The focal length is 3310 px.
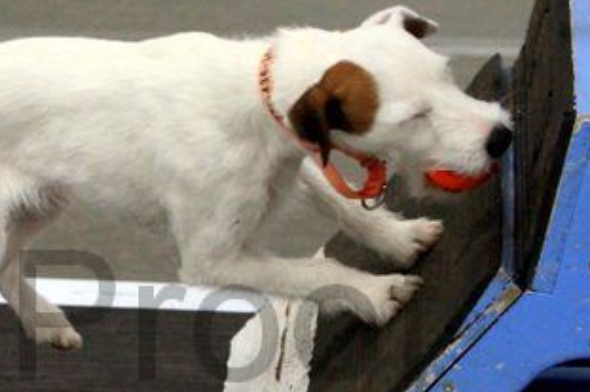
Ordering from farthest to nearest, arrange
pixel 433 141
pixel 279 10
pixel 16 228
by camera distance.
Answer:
pixel 279 10, pixel 16 228, pixel 433 141

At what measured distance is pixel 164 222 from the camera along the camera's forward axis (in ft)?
16.7

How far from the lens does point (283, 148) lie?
474cm

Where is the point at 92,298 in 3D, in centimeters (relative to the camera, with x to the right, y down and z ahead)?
(-40, 20, 650)

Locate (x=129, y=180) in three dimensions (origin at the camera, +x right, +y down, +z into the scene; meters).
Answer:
(-0.25, -0.02, 4.95)

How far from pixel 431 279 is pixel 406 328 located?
0.58 feet

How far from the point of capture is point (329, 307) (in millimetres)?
5061

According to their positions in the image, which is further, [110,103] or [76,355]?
[76,355]

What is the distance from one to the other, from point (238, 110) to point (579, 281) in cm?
73

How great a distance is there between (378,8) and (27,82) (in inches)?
170

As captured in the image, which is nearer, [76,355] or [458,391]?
[458,391]

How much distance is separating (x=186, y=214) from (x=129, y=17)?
445cm

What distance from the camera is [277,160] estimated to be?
4.77 meters

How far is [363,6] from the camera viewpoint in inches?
367

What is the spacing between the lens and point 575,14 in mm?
4654

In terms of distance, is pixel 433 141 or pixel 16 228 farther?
pixel 16 228

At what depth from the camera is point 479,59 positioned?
858 cm

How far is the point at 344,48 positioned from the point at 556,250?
46 cm

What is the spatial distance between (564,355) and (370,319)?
0.66m

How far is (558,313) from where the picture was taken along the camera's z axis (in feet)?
13.9

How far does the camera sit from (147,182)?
4926 millimetres

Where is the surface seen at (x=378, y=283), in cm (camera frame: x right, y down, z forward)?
(12, 13, 487)

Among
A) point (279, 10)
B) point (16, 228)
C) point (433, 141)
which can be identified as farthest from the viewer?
point (279, 10)
